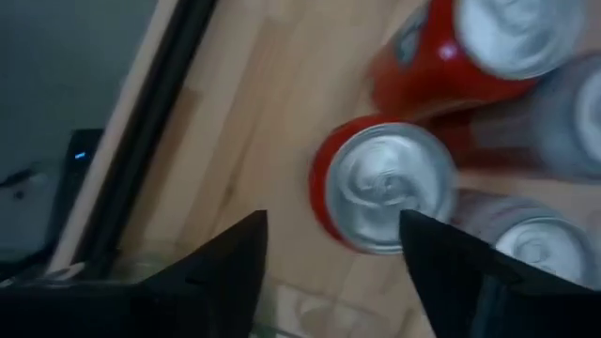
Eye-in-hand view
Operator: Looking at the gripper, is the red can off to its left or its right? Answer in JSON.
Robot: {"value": "right"}
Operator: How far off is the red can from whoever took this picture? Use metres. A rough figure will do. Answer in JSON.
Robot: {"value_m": 0.12}
